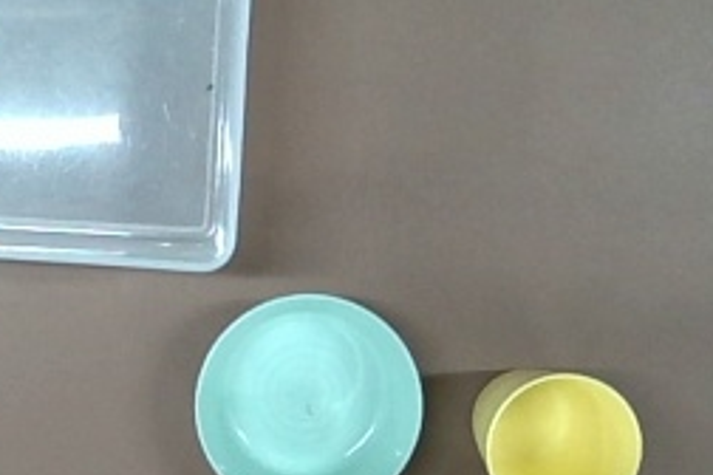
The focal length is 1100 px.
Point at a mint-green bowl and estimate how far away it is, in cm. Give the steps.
Pixel: (306, 383)
Opposite edges: (196, 405), (420, 405)
Size in pixels = 420 - 196 = 224 px
True size ≈ 12.0 cm
Depth = focal length × true size / size in pixels = 1100 × 12.0 / 224 = 58.9 cm
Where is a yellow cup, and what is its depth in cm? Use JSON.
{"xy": [558, 439], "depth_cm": 58.9}
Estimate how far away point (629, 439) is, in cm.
55.2
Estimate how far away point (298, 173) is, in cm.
59.9
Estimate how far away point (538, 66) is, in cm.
59.0
